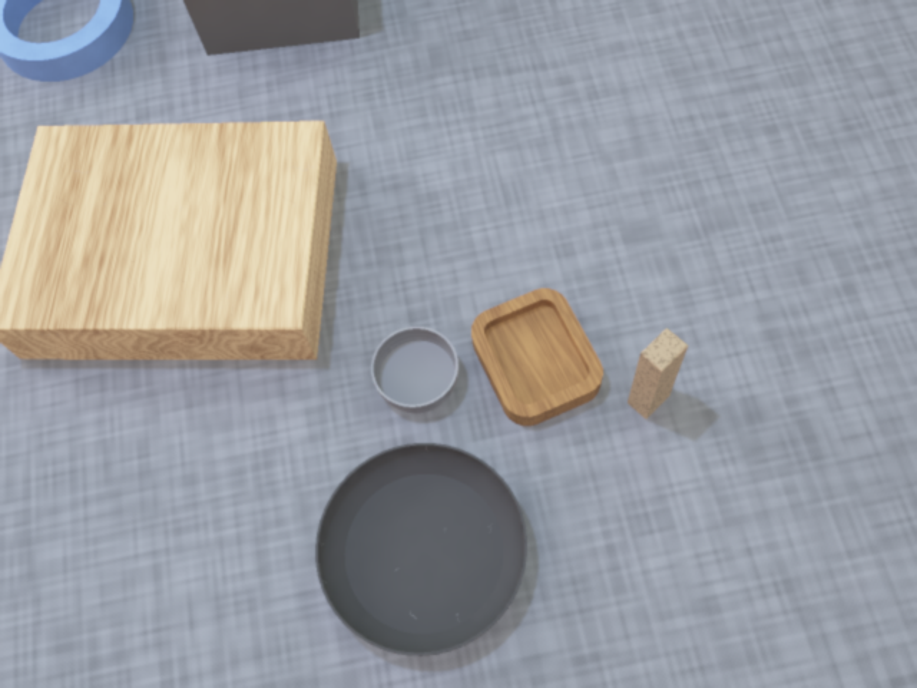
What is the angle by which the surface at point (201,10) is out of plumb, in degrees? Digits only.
0
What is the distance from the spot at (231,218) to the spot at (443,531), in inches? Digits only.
9
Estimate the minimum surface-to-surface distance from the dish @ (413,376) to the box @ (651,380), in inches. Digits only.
4
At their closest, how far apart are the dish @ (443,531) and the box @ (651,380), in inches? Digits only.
4
